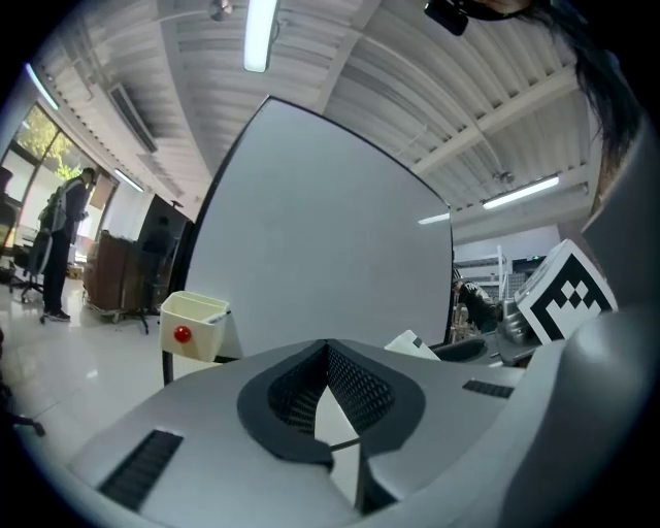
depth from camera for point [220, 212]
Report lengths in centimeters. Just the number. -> 33.4
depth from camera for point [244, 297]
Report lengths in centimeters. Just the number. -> 35.7
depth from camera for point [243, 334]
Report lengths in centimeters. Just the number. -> 34.8
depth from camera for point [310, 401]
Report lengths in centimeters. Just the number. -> 7.9
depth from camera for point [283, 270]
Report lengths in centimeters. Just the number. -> 40.4
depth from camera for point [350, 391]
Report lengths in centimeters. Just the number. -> 7.4
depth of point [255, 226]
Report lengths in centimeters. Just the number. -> 37.5
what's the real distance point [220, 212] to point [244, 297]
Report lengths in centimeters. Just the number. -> 22.3
